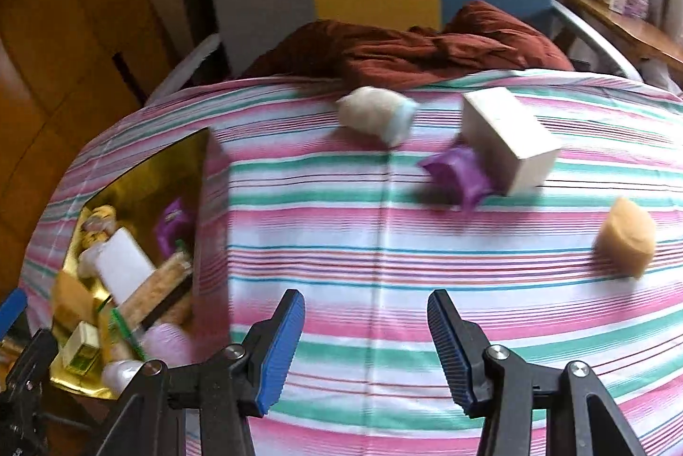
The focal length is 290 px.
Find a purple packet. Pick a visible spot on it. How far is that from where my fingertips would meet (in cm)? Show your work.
Where the fingertips would meet: pixel (367, 298), depth ≈ 12.9 cm
Purple packet: pixel (457, 176), depth ≈ 23.4 cm
Ahead = object depth − fingertip depth = 23.4 − 12.9 = 10.5 cm
Right of the fingertips ≈ 7.6 cm
Down from the fingertips ≈ -7.1 cm
Straight-line distance = √(ahead² + right² + down²) = √(10.5² + 7.6² + (-7.1)²) = 14.8 cm
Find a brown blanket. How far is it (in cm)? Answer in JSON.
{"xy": [410, 48], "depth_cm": 33.1}
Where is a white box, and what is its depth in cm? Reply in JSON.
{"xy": [509, 138], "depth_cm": 21.9}
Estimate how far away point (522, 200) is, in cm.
24.1
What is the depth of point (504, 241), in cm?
22.2
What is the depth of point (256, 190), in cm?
29.0
